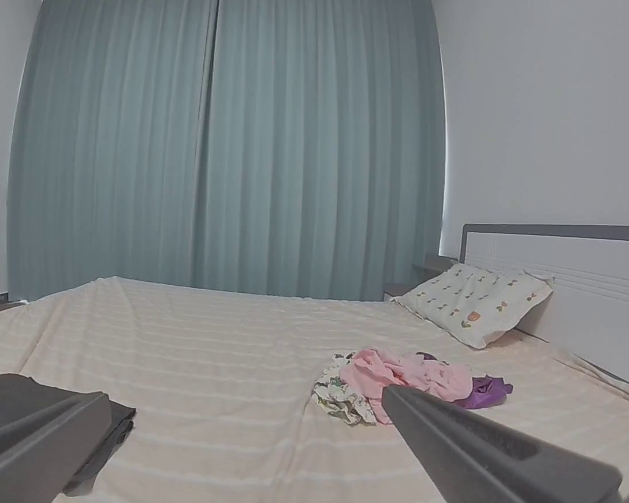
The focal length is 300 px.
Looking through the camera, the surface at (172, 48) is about 5.5 feet away.
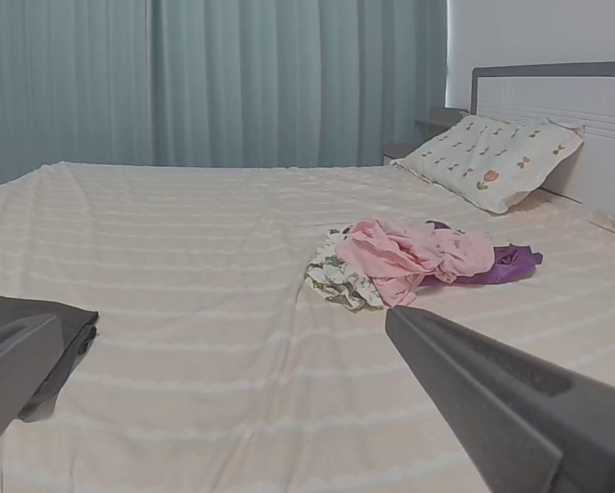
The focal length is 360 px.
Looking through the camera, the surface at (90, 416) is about 1.2 feet away.
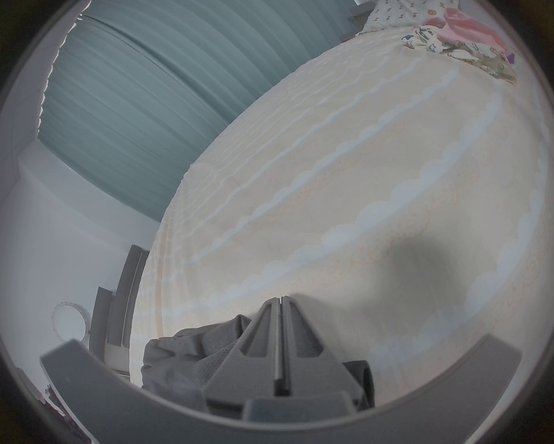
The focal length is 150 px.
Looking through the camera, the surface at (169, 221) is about 1.7 feet away.
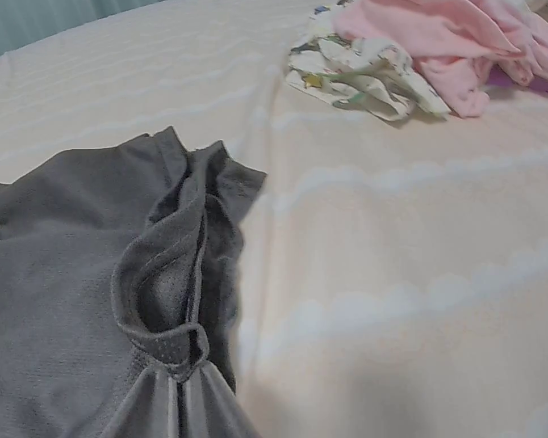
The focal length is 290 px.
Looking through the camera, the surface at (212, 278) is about 0.4 feet away.
